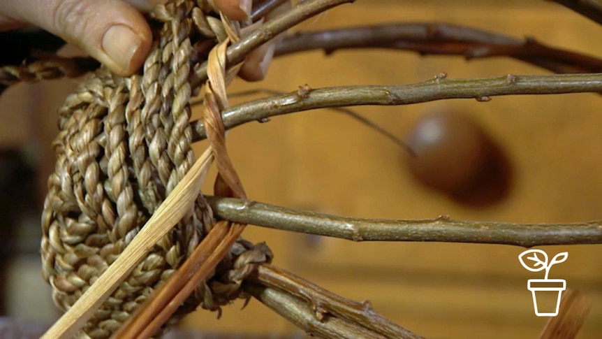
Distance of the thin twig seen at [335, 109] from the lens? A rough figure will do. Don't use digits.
twenty-nine centimetres
